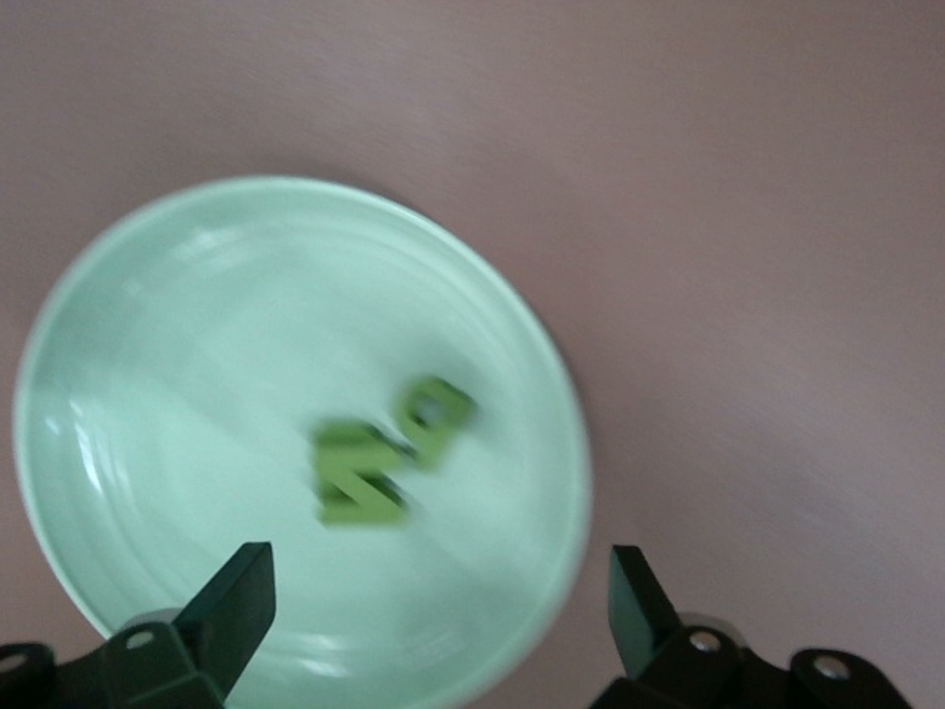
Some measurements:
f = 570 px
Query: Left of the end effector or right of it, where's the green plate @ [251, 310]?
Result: left
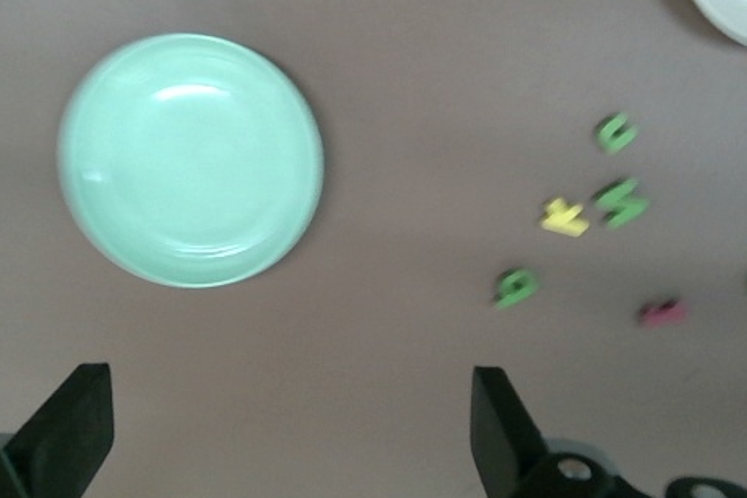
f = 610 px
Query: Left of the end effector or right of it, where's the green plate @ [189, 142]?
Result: left
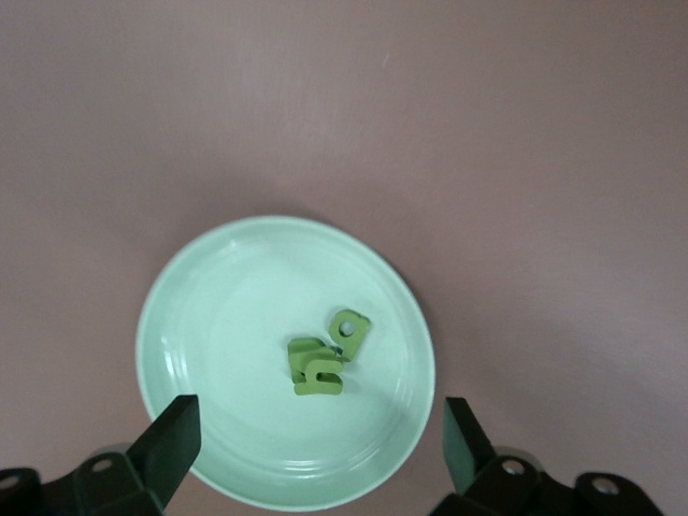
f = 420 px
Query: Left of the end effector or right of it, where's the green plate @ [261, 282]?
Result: left
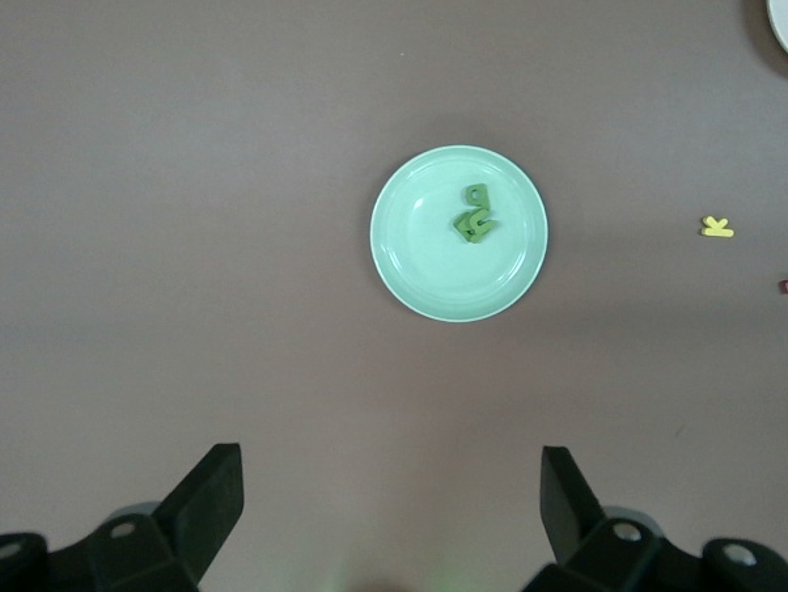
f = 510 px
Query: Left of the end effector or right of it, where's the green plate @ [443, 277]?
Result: right
